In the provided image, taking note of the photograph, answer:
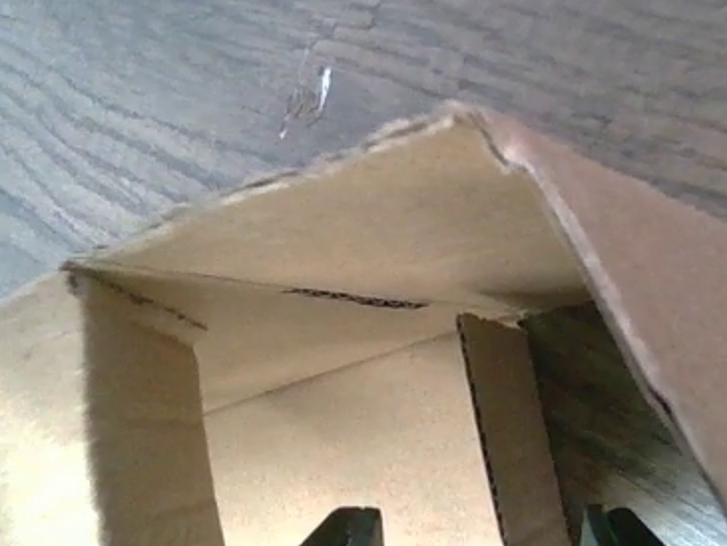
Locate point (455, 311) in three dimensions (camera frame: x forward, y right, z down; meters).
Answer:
(0.139, 0.017, 0.007)

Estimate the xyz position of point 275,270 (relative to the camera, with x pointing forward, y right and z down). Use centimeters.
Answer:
(9.5, -1.0, 0.0)

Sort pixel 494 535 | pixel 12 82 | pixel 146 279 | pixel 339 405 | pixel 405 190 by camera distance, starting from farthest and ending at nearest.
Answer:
1. pixel 12 82
2. pixel 339 405
3. pixel 494 535
4. pixel 146 279
5. pixel 405 190

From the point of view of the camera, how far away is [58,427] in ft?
0.30

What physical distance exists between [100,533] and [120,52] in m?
0.22

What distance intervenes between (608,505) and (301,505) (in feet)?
0.26

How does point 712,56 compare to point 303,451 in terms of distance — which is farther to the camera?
point 303,451

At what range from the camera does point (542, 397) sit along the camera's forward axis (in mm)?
149

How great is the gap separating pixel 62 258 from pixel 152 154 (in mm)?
61

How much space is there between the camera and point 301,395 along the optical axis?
0.620ft

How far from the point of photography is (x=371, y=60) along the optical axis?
0.19m

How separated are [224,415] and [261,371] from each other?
0.05 meters

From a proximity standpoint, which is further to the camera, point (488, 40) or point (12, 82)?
point (12, 82)

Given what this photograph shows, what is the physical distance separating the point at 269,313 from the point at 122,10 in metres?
0.19

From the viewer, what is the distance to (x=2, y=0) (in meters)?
0.34

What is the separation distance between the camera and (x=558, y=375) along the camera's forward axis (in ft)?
0.48

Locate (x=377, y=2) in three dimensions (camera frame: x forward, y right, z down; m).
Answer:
(0.189, 0.004, -0.065)

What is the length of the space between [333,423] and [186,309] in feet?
0.27

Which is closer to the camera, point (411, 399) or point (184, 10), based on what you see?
point (411, 399)

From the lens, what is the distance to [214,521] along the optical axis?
0.345ft

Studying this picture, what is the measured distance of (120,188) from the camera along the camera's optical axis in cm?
26.5

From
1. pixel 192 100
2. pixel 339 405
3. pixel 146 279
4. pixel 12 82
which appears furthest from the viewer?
pixel 12 82

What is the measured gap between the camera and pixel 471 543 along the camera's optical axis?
0.514ft
